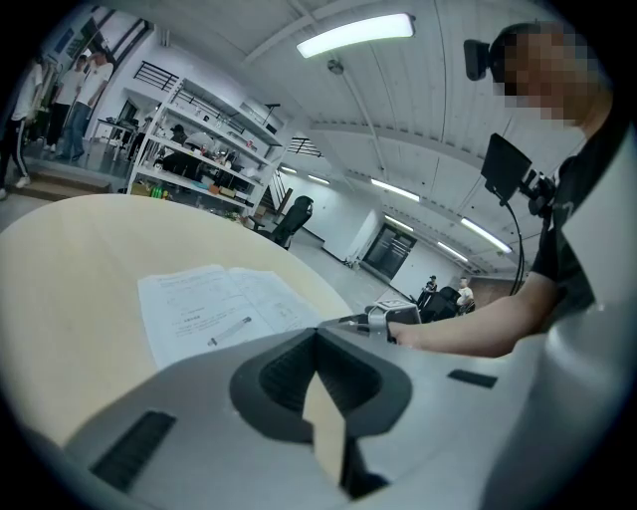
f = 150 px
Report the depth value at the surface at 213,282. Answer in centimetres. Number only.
29.7

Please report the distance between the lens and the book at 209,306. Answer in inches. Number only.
9.3

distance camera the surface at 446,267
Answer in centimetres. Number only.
470.8

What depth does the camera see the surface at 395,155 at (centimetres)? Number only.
247.6

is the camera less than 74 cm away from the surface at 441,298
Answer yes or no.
No

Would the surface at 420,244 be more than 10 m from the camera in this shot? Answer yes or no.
No

